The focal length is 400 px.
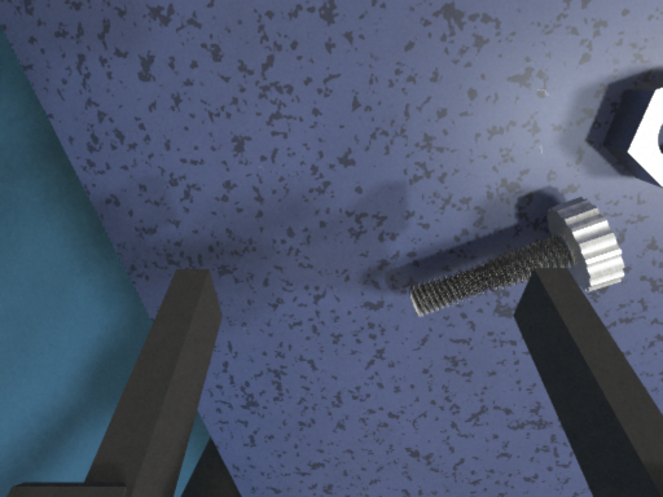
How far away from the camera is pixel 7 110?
0.525m

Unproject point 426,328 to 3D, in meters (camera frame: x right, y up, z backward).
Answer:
(0.052, -0.043, -0.217)

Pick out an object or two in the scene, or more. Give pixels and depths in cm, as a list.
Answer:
- bolt (570,247): 16.5 cm

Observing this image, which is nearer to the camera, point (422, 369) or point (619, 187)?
point (619, 187)

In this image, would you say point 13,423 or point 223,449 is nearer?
point 223,449

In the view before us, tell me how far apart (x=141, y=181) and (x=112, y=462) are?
0.536 feet

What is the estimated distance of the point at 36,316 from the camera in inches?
19.78

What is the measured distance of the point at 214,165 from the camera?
0.647 feet

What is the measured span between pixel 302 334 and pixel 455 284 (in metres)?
0.093

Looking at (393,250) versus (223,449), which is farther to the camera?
(223,449)

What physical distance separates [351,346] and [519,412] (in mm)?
104

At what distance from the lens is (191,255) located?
0.218 m

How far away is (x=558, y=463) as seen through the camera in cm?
24.1

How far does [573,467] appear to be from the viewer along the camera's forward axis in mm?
240

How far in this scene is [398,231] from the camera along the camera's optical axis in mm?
198

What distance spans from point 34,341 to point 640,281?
1.977 feet

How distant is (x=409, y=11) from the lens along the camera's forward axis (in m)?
0.163

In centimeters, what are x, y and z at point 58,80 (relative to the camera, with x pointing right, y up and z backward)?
(-13.0, 8.0, -19.1)
